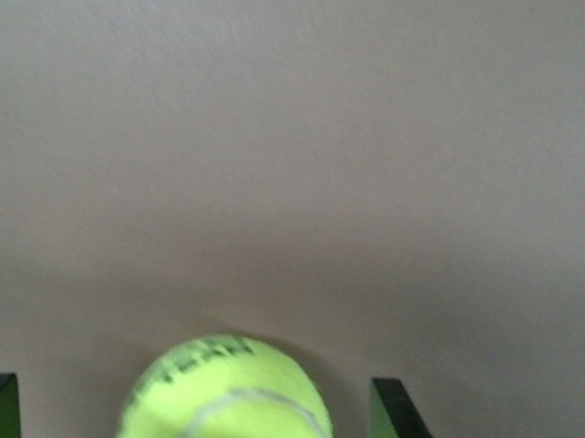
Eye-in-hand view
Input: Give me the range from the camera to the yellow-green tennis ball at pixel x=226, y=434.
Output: 17.9 centimetres
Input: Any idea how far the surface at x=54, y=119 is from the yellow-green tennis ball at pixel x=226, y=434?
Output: 12.5 centimetres
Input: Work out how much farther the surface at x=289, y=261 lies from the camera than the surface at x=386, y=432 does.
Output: 8.6 centimetres
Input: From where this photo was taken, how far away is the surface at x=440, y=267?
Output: 22.1 centimetres
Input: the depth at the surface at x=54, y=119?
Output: 21.2 centimetres
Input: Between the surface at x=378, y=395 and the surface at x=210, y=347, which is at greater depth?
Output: the surface at x=210, y=347
